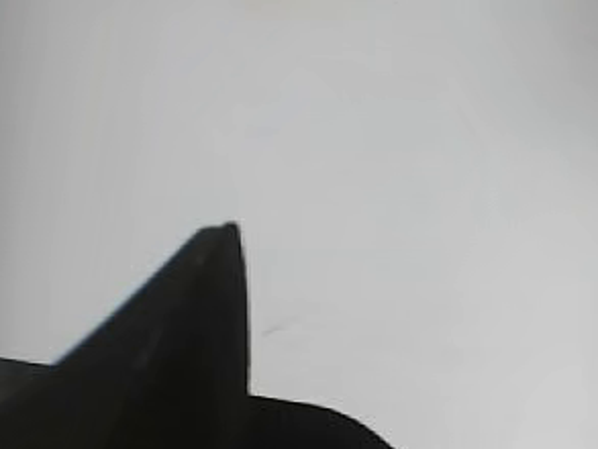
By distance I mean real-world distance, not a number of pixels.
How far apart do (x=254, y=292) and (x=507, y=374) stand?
0.301 ft

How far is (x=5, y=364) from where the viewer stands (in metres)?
0.41

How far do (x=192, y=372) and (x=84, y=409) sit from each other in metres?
0.02

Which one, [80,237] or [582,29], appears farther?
[80,237]

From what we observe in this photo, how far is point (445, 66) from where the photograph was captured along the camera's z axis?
0.32 metres

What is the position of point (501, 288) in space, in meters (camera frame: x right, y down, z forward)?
(0.065, 0.021, 0.325)

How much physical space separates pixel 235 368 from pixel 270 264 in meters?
0.24

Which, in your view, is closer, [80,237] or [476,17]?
[476,17]

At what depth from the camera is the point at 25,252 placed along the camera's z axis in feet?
1.29

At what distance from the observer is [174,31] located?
362 millimetres

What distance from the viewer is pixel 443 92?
325 millimetres

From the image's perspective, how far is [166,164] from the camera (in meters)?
0.37

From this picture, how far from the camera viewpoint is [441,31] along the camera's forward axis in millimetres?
323

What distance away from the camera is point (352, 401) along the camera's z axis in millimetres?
349

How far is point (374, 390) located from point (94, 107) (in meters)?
0.14

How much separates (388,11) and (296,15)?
3.3 centimetres

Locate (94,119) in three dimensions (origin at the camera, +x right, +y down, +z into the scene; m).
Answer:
(-0.073, -0.039, 0.378)

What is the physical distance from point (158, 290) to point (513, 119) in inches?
9.13

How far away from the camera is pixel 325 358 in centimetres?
35.1

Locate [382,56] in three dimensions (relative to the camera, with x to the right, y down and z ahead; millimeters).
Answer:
(27, -56, 332)
